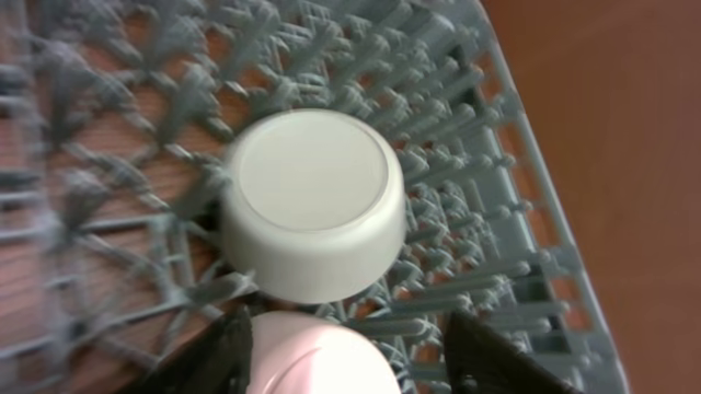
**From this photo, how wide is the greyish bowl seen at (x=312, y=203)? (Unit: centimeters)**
9.3

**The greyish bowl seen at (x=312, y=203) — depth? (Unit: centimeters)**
17.5

